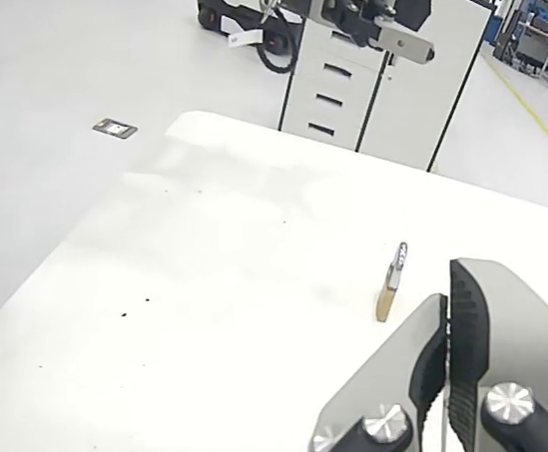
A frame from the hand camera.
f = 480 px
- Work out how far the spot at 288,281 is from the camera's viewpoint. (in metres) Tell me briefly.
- Around 0.41m.
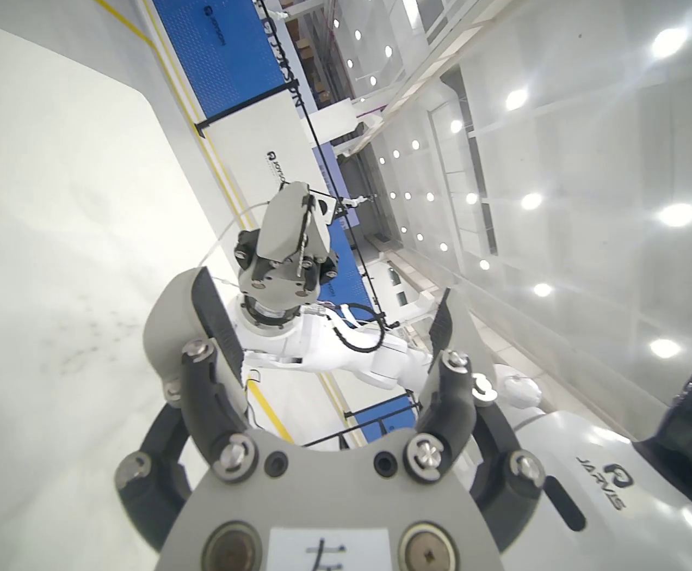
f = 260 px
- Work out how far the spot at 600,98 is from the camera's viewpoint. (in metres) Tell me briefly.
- Around 5.27m.
